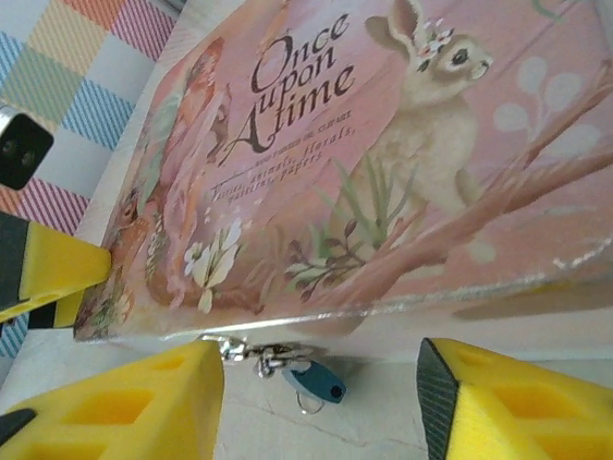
Query: how much do we shift the wrist sideways to center the fingers on the pink tin at (428, 155)
Result: right by 2.5 cm
Query: How big is the sideways gap from the hand to the clasp at (252, 351), and which way?
Result: left by 2.4 cm
Query: How far is the padlock at (315, 382) from the end of the gripper fingers?
Result: 8.9 cm
